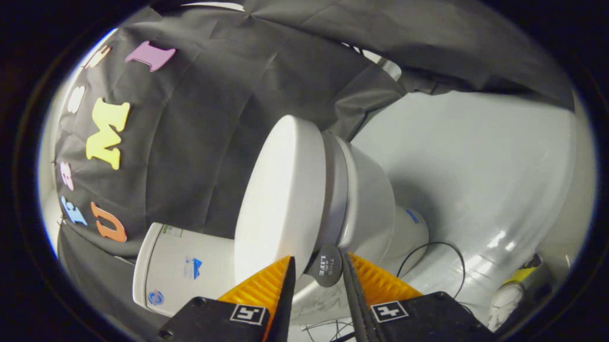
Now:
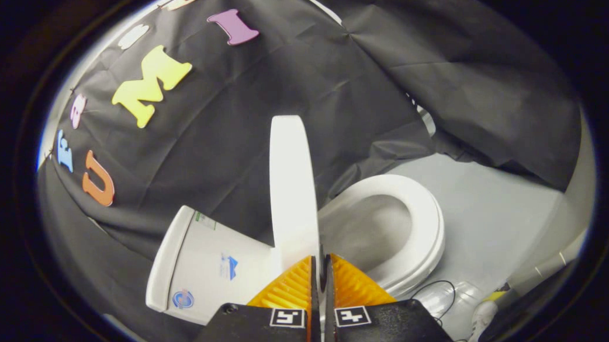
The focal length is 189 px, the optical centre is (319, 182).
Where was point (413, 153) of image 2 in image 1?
[382, 101]
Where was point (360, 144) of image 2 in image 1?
[323, 110]
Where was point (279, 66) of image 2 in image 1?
[205, 69]
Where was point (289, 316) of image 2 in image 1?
on the gripper
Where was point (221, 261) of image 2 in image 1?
[186, 264]
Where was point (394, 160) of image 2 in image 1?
[365, 114]
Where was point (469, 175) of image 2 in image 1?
[450, 111]
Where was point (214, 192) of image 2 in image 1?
[198, 201]
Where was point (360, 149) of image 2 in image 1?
[324, 115]
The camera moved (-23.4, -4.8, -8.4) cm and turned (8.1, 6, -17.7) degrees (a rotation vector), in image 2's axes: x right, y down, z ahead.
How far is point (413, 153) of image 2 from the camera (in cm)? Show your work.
Match in image 1: (382, 101)
Lens distortion: too large to triangulate
Estimated depth ≈ 107.1 cm
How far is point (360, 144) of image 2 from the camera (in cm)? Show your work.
Match in image 1: (323, 110)
Lens distortion: too large to triangulate
Estimated depth ≈ 113.7 cm
